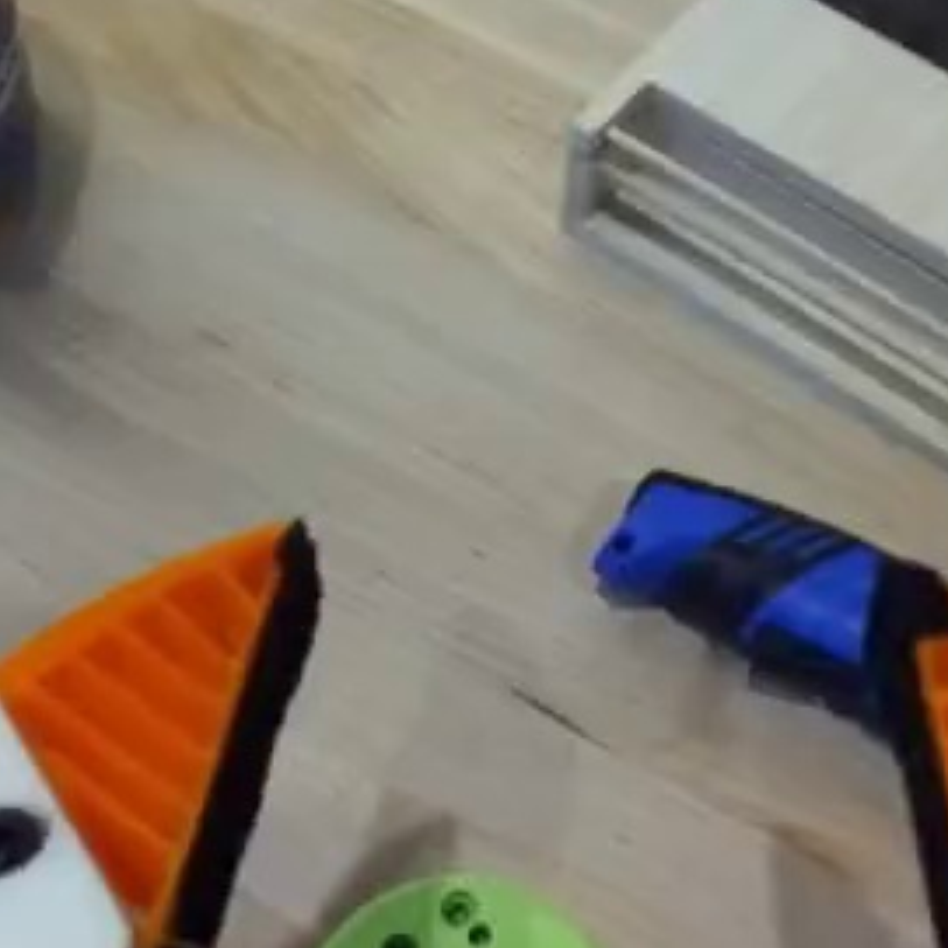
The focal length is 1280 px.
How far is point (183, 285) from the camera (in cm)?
45.1
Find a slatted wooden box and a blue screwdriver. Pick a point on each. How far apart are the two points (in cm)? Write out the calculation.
Slatted wooden box: at (869, 218), depth ≈ 42.8 cm
Blue screwdriver: at (764, 582), depth ≈ 38.1 cm
Gap in the image plane ≈ 12.6 cm
Depth gap = 42.8 − 38.1 = 4.7 cm
Distance = √(gap in the image plane² + depth gap²) = √(12.6² + 4.7²) = 13.4 cm
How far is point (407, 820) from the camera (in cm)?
37.3
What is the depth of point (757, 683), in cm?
40.3
